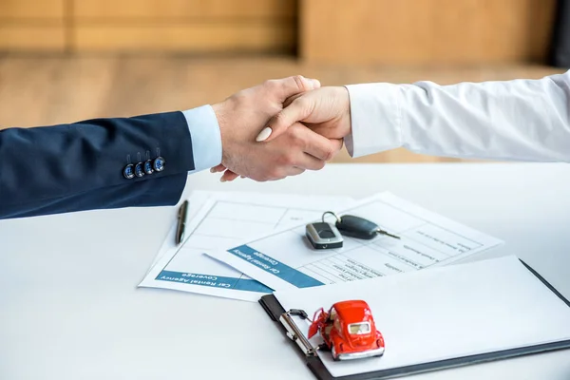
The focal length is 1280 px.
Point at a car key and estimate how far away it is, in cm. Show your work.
Pixel: (359, 227)
Edges: (336, 222), (399, 237)
Span in pixels = sqrt((399 - 336)^2 + (237 - 222)^2) = 65 px
Physical span ≈ 7.8 cm
Depth = focal length * physical span / span in pixels = 1280 * 7.8 / 65 = 153.6 cm
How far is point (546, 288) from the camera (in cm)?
141.5
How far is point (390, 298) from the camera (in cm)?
138.7
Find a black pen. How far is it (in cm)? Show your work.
Pixel: (181, 222)
Edges: (178, 244), (185, 200)
Span in pixels = sqrt((185 - 178)^2 + (244 - 200)^2) = 45 px
Physical span ≈ 5.5 cm
Depth = focal length * physical span / span in pixels = 1280 * 5.5 / 45 = 156.4 cm
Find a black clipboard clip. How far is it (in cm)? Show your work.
Pixel: (296, 331)
Edges: (287, 312), (311, 355)
Span in pixels = sqrt((311 - 287)^2 + (355 - 312)^2) = 49 px
Physical span ≈ 5.1 cm
Depth = focal length * physical span / span in pixels = 1280 * 5.1 / 49 = 133.2 cm
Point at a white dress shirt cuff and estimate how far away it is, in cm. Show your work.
Pixel: (373, 119)
Edges: (369, 154), (378, 83)
Span in pixels = sqrt((378 - 369)^2 + (154 - 83)^2) = 72 px
Physical span ≈ 9.3 cm
Depth = focal length * physical span / span in pixels = 1280 * 9.3 / 72 = 165.3 cm
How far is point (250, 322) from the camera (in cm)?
135.7
